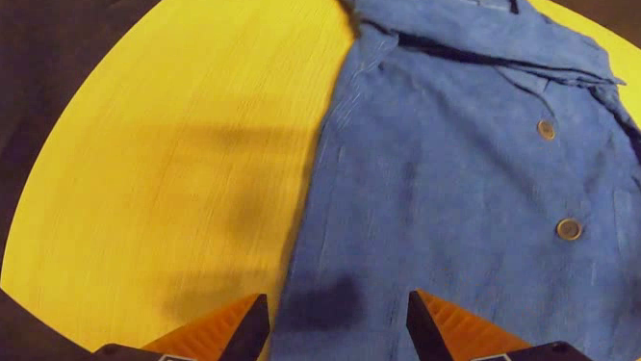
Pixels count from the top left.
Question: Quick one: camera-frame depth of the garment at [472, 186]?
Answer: 8 inches

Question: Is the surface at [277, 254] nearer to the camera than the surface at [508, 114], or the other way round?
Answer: the surface at [277, 254]

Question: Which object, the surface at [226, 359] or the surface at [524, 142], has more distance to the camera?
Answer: the surface at [524, 142]

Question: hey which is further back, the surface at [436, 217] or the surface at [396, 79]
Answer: the surface at [396, 79]

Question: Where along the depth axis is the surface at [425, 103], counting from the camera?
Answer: 10 inches

